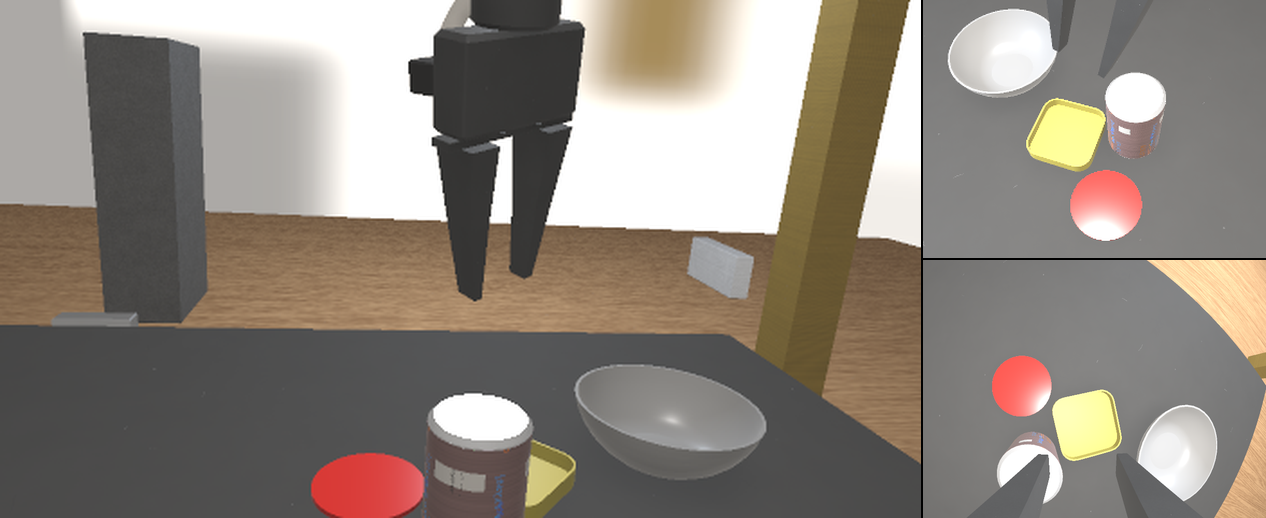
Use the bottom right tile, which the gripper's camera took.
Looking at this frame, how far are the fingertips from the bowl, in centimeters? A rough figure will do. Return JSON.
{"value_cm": 30}
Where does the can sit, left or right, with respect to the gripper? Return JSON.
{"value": "left"}
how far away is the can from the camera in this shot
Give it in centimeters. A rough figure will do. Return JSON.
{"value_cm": 20}
